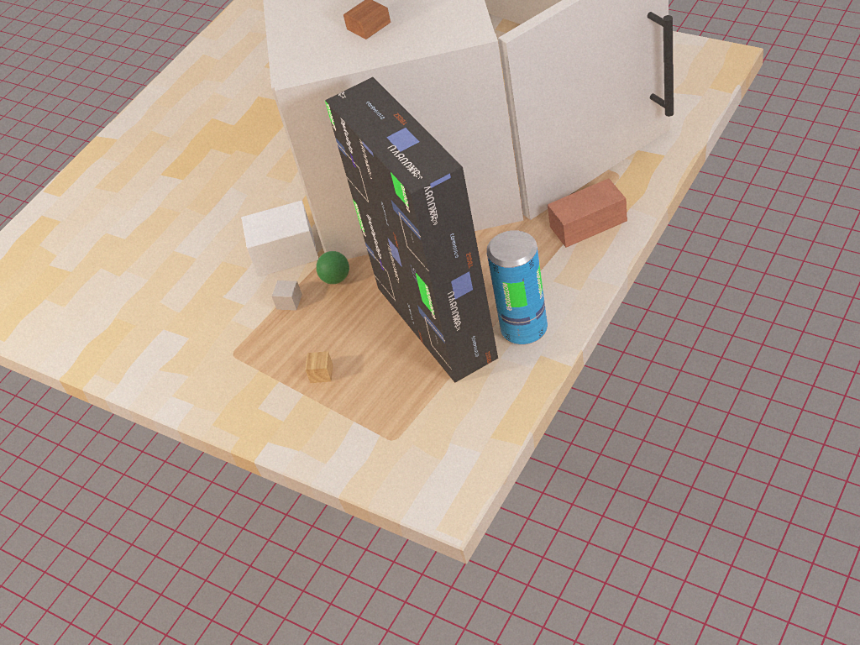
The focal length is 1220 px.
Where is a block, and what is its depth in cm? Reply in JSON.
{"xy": [367, 18], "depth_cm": 131.3}
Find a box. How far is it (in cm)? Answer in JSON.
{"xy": [416, 226], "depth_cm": 116.1}
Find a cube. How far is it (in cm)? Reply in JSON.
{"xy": [319, 367], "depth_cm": 134.9}
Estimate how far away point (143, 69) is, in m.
2.977
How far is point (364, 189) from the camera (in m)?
1.268
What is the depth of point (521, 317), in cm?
131.6
